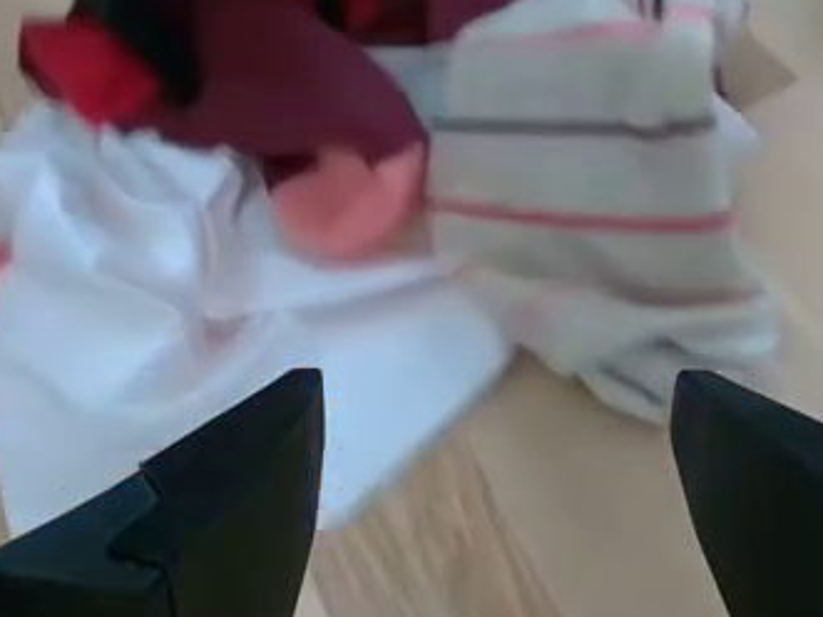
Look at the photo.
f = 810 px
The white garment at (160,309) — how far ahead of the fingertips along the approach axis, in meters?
The white garment at (160,309): 0.098 meters.

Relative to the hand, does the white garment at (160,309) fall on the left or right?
Left, no doubt.

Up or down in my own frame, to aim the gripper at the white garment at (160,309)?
Move down.

